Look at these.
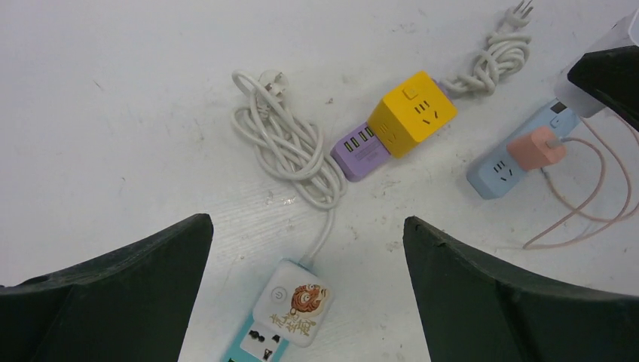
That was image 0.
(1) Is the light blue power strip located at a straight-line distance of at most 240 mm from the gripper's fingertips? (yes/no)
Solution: No.
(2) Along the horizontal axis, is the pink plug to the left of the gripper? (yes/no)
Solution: No.
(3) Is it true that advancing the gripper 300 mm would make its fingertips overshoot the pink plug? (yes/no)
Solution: Yes.
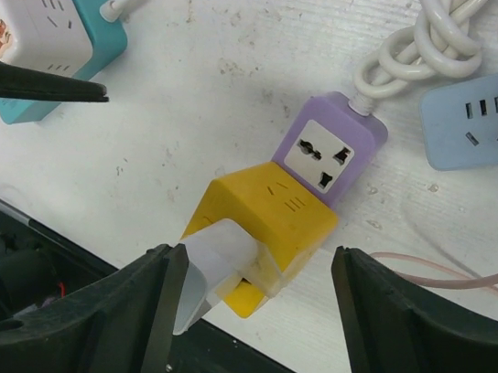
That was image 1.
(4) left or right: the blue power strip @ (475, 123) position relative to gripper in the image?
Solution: Right.
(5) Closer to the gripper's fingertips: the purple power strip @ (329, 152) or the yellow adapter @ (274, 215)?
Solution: The yellow adapter.
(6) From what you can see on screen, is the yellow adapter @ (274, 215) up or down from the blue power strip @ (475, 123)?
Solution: Down.
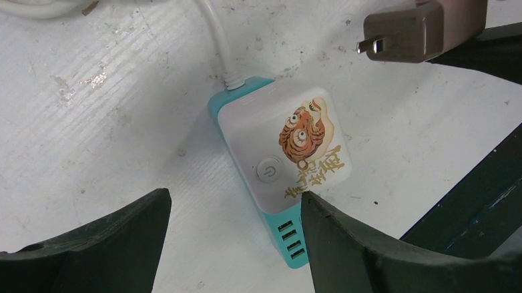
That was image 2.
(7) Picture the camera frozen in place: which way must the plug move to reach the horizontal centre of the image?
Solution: Left.
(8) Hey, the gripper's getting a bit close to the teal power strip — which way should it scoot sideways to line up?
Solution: Right.
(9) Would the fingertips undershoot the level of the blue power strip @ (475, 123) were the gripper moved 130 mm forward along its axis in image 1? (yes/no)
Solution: No.
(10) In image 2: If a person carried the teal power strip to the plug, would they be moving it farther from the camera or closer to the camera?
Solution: Closer.
